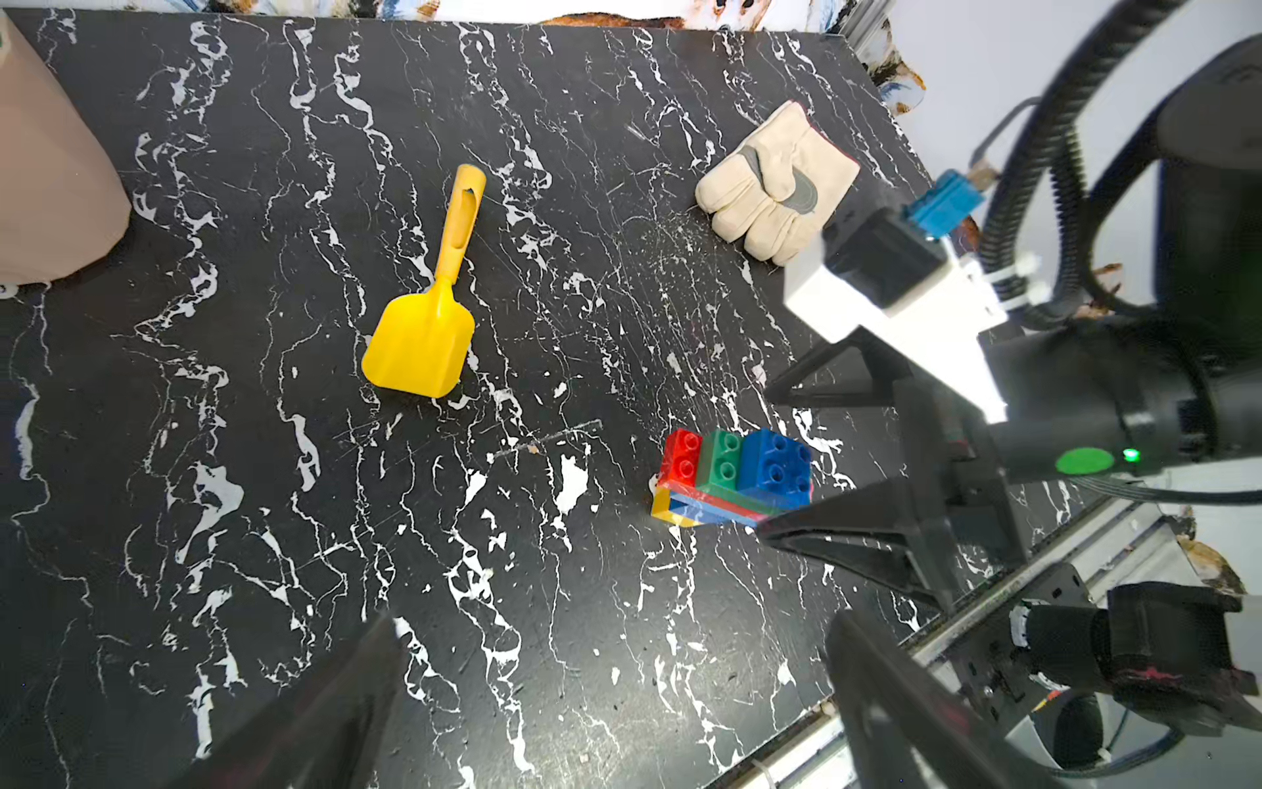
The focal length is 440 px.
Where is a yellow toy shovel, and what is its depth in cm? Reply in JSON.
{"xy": [418, 349], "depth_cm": 32.8}
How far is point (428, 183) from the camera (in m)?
0.403
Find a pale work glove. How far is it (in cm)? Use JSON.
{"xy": [773, 190], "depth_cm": 50.7}
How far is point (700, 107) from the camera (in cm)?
54.1
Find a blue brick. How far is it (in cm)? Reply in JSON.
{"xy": [773, 478], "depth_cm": 22.8}
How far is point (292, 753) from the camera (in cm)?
6.5
